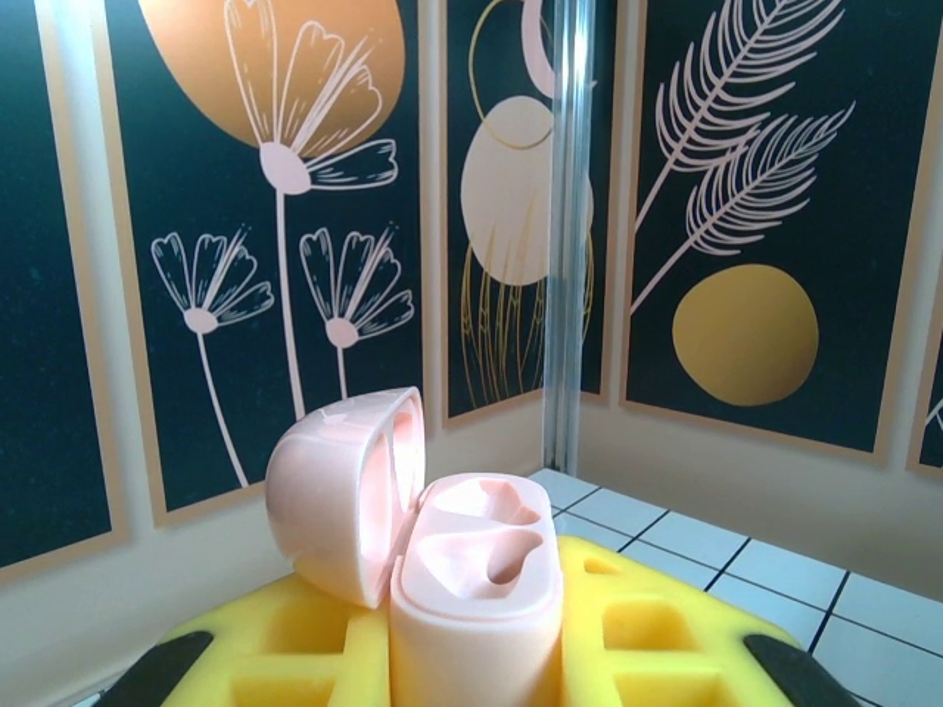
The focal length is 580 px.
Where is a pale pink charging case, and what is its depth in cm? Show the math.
Pixel: (463, 558)
Opposite edges: (280, 547), (556, 547)
Apparent span = 556 - 280 = 276 px
Actual span ~ 3.4 cm
Distance = focal length * actual span / apparent span = 580 * 3.4 / 276 = 7.1 cm
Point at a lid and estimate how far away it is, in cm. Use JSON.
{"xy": [345, 479], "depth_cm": 6.3}
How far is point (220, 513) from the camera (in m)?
0.542
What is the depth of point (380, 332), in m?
0.653
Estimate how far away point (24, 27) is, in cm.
39.0
